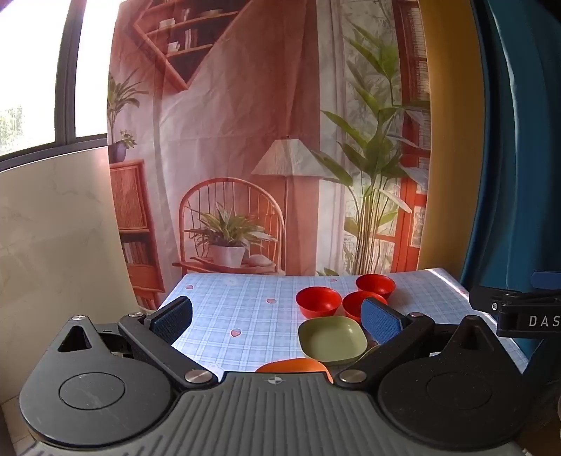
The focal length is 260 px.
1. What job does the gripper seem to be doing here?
Sorting or arranging dishes
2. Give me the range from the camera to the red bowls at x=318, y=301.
659 millimetres
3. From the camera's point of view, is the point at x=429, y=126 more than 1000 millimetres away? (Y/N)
N
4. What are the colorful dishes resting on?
The dishes are on a table with a pale checked covering.
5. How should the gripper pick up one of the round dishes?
Gently, by the rim
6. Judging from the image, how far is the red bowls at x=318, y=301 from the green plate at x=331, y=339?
132 millimetres
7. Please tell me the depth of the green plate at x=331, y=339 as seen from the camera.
542 millimetres
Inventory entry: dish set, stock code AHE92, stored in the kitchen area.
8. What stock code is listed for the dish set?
The stock code for the dish set is AHE92.
